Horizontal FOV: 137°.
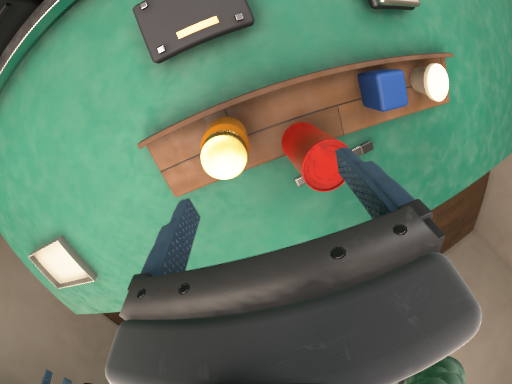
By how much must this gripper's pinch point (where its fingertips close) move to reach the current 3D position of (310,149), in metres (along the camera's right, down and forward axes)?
(0.046, -0.036, 0.043)

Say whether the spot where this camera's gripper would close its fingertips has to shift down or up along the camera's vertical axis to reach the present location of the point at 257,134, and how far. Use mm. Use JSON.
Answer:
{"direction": "up", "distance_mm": 72}

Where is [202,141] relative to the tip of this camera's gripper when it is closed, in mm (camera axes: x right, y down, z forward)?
(-61, -48, 62)

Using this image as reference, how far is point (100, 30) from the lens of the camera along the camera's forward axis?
183 mm

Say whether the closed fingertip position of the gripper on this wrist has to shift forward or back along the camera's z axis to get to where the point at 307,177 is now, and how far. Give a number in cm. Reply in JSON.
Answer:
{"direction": "forward", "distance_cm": 6.1}

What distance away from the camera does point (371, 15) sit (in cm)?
21.0

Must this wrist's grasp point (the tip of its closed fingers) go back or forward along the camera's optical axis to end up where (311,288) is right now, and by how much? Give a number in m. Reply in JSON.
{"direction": "back", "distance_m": 0.103}

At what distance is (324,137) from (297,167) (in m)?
0.044

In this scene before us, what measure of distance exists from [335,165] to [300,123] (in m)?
0.090

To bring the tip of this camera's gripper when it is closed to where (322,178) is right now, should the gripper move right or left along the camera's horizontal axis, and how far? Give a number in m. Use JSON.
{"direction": "right", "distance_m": 0.064}

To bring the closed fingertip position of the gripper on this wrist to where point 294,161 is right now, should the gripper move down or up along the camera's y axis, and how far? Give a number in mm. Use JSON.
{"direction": "up", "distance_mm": 29}

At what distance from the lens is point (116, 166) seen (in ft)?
0.934

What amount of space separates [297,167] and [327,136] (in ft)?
0.153

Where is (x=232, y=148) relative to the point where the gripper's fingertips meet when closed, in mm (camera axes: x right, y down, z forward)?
(-27, -35, 40)

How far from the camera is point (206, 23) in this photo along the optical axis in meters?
0.184

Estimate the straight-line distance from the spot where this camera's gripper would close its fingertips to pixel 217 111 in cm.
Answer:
13.4

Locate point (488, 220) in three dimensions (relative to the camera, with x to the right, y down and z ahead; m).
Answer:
(2.953, 0.362, 1.532)

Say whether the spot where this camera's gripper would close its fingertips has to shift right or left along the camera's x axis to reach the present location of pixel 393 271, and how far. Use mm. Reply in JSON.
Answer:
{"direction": "right", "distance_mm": 30}

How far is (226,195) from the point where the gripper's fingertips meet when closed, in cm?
18.5

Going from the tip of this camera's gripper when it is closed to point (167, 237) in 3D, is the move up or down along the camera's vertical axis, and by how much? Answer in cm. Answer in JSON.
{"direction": "down", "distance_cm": 3.2}
